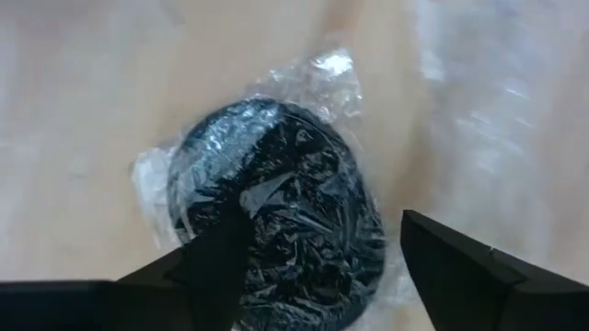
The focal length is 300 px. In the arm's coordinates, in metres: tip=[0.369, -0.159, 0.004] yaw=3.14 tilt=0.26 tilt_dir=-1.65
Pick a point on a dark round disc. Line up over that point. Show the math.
Dark round disc: at (275, 211)
Spot straight below the gripper: (324, 220)
Offset right in the image ≈ -0.018 m
Offset up in the image ≈ 0.005 m
Image right, in the arm's axes = (cos(yaw), sin(yaw)) = (cos(3.14), sin(3.14)) = (-1.000, 0.002)
Image up, in the arm's axes = (-sin(yaw), cos(yaw)) = (-0.002, -1.000)
Move = offset right × image right + offset up × image up = -0.018 × (-1.000, 0.002) + 0.005 × (-0.002, -1.000) = (0.018, -0.005) m
Goal = tip + move = (0.369, -0.159) + (0.018, -0.005) = (0.387, -0.164) m
Length of the move = √(0.018² + (-0.005)²) = 0.019 m
Lined up to begin with (within 0.02 m)? 0.019 < 0.02, so yes
